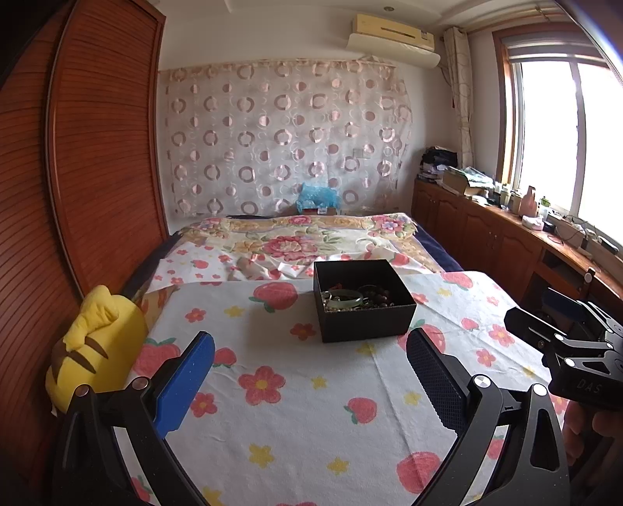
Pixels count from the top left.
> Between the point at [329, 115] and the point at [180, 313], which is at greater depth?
the point at [329, 115]
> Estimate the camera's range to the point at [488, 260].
The camera is 4.2 ft from the point at [488, 260].
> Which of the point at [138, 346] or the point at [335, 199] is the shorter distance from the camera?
Going with the point at [138, 346].
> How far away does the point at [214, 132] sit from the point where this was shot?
Maybe 5.7 ft.
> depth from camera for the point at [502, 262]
The camera is 3.8 ft from the point at [502, 262].
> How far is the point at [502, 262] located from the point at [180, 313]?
About 5.3 ft apart.
